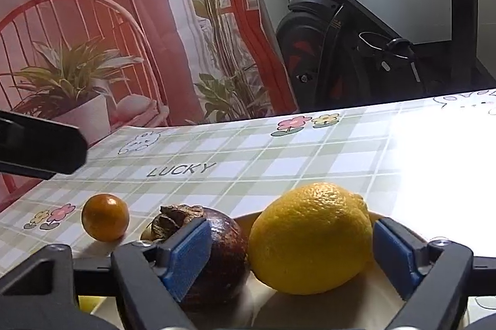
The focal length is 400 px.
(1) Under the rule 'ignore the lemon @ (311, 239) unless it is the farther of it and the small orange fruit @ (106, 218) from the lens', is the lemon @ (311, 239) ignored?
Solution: yes
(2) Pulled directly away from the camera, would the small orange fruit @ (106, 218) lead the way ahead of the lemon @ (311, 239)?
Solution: yes
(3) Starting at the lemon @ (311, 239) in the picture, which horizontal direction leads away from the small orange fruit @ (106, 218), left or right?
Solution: right
